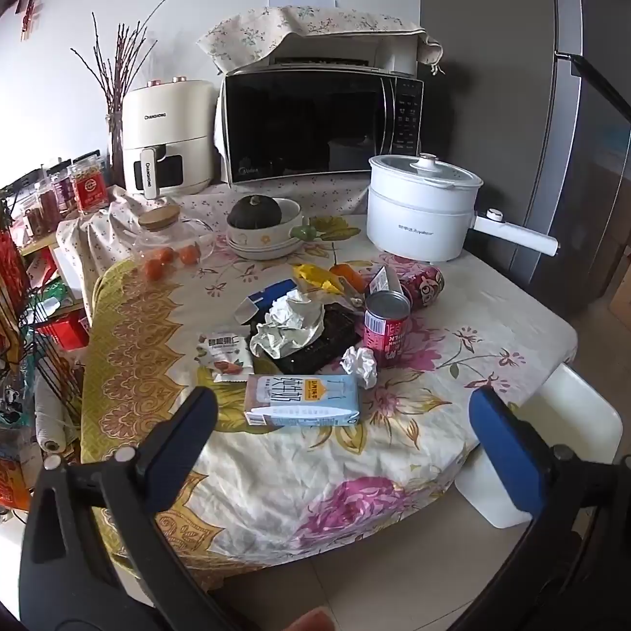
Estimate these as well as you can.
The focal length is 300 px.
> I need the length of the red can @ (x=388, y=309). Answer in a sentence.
I'd say 0.092 m.
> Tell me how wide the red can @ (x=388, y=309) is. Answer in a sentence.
That'd be about 0.045 m.
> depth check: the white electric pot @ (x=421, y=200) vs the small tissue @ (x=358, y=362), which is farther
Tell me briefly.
Probably the white electric pot.
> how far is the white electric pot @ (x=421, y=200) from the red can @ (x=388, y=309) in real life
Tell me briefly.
Looks like 0.262 m.
